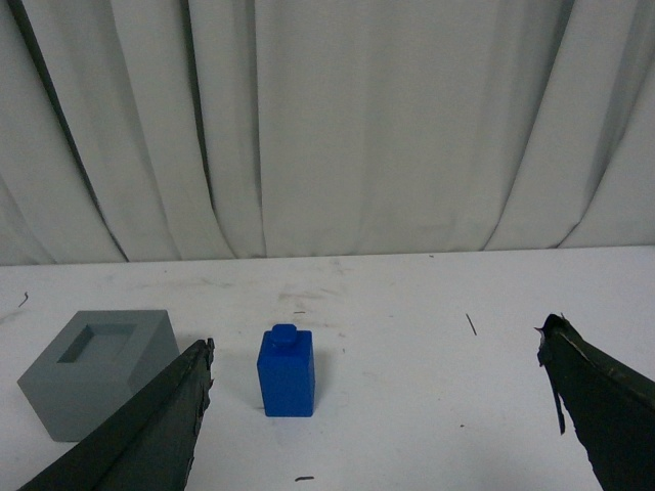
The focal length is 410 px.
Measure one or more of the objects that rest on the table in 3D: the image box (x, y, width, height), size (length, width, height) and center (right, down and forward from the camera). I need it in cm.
- blue plastic block: [257, 324, 58, 93]; [4.8, 3.5, 8.8]; [-3.7, 11.9, 37.4] cm

